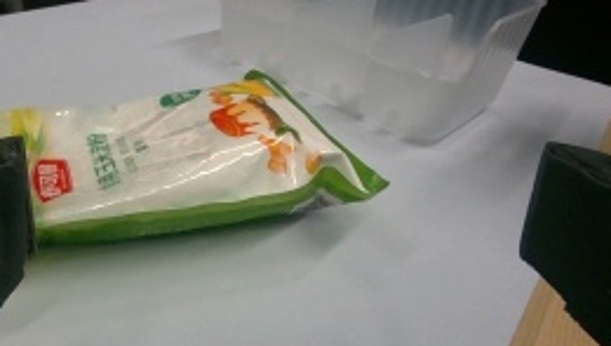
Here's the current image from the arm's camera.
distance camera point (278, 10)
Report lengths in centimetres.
Its depth is about 50.6 cm.
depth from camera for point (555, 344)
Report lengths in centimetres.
Maybe 26.1 cm.
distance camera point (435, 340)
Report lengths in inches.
The depth is 8.9 in.
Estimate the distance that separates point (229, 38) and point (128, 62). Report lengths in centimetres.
My estimate is 9.0 cm.
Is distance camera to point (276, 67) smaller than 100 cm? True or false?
True
